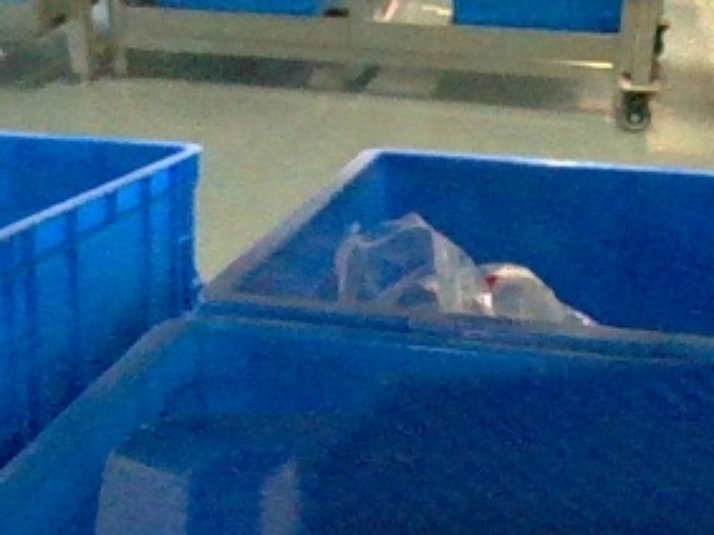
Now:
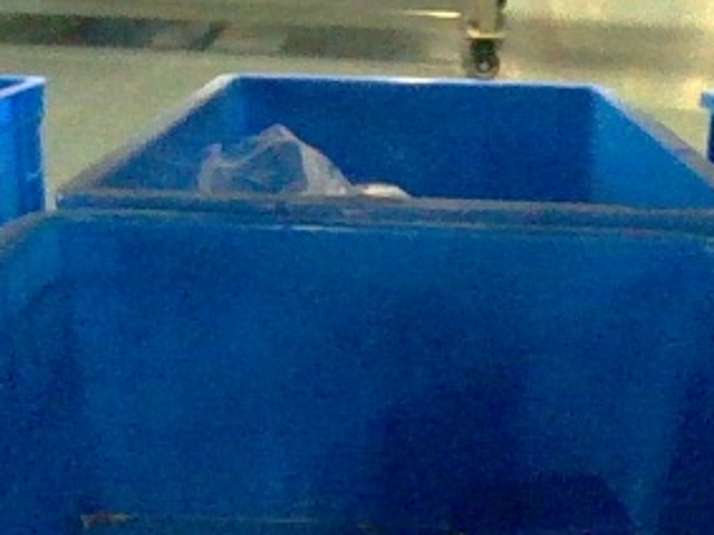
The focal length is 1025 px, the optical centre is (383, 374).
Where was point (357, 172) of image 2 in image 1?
[489, 256]
